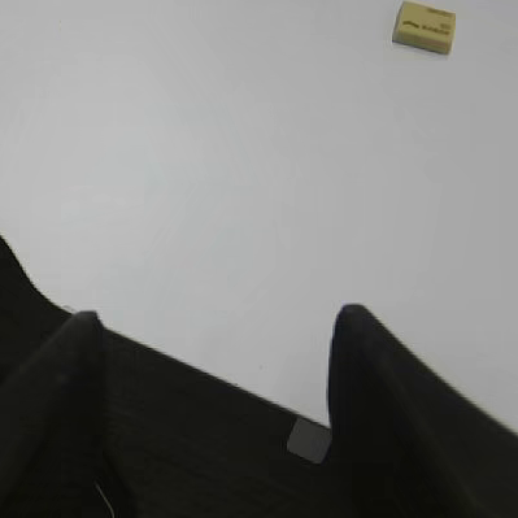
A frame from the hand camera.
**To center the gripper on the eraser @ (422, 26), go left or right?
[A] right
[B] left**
A

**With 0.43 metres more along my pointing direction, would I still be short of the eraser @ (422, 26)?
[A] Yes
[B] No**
B

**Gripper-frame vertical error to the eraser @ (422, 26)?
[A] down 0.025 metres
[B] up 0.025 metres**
B

